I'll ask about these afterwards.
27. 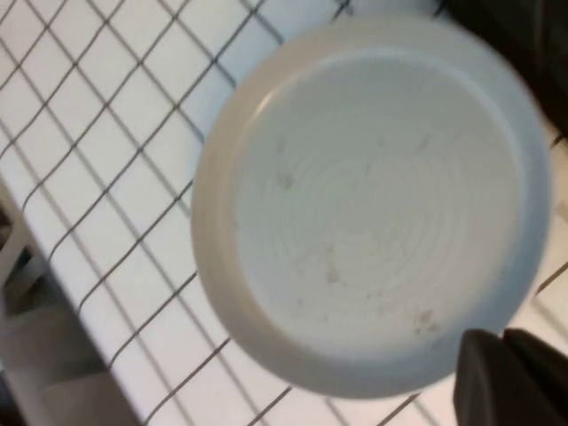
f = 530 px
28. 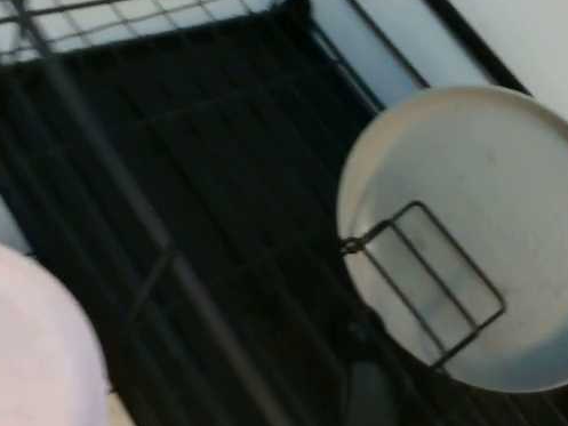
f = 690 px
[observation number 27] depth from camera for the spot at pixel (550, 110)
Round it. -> About 0.29 m.
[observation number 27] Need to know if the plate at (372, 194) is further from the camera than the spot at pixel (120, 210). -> No.
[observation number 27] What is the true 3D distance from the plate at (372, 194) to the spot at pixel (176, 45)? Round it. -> About 0.19 m.
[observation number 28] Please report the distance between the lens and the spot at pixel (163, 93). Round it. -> Approximately 0.53 m.
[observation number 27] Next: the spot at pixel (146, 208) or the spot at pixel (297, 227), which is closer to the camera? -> The spot at pixel (297, 227), it seems.
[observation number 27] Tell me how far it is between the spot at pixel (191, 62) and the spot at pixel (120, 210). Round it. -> Roughly 0.12 m.
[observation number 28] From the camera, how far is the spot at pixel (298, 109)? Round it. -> It's 0.58 m away.
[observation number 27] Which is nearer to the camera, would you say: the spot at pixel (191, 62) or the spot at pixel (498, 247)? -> That would be the spot at pixel (498, 247).
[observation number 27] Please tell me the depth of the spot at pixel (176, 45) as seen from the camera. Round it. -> Its depth is about 0.39 m.
